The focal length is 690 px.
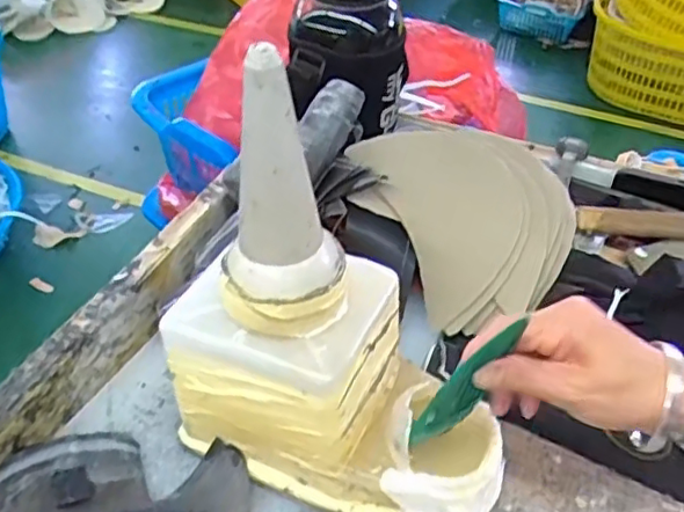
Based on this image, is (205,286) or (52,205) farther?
(52,205)

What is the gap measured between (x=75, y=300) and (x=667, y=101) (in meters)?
2.104

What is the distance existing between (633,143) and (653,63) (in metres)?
0.322

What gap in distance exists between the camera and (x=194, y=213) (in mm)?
597

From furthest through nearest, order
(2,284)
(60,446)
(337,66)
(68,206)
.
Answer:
(68,206) > (2,284) > (337,66) > (60,446)

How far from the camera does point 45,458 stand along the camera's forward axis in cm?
44.7

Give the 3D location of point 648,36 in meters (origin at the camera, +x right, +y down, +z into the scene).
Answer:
(1.054, -0.755, 2.357)

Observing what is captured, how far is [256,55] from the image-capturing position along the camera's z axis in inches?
11.96

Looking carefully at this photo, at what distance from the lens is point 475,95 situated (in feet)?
3.510

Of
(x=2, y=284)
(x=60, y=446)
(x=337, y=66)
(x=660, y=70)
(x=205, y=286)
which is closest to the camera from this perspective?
(x=205, y=286)

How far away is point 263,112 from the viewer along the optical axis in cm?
31.8

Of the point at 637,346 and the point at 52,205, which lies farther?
the point at 52,205

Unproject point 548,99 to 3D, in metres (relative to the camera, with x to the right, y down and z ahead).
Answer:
(0.776, -0.589, 2.571)

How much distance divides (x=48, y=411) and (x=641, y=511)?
40.0cm

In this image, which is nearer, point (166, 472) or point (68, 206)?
point (166, 472)

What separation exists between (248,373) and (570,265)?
30.8cm

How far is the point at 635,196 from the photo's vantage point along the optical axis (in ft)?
2.138

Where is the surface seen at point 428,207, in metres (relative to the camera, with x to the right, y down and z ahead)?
(0.071, -0.039, 0.561)

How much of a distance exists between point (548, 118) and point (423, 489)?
7.645 ft

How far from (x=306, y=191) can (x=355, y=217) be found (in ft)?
0.773

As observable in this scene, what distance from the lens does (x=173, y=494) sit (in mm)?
440

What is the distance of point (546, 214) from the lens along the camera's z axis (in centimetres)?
56.5

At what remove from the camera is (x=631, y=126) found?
101.08 inches
